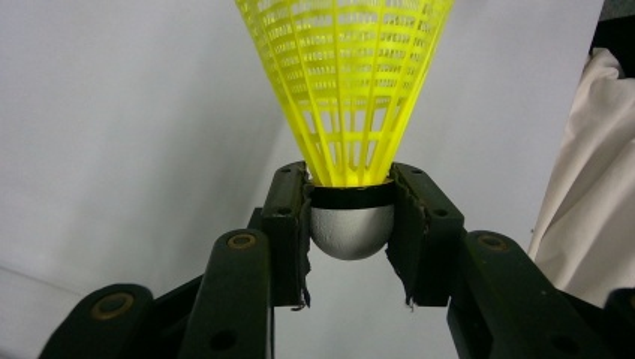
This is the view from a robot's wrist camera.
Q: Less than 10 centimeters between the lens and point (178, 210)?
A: No
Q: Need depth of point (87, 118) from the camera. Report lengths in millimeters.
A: 210
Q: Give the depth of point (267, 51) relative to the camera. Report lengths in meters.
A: 0.085
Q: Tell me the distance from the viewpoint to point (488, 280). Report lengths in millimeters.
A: 59
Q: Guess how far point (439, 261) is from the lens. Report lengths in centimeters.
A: 7.6
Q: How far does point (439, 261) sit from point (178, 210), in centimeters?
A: 18.0
